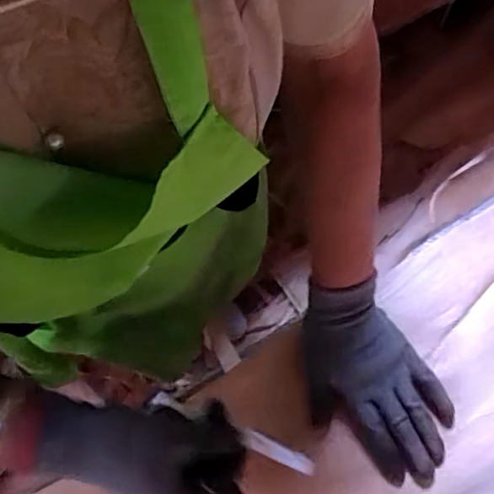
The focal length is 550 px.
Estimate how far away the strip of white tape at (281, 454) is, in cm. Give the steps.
Edges: (238, 431), (315, 467)
True span ≈ 6.4 cm
Apparent span = √((315 - 238)² + (467 - 431)²) = 85 px
Depth = focal length × true span / apparent span = 550 × 6.4 / 85 = 41.4 cm
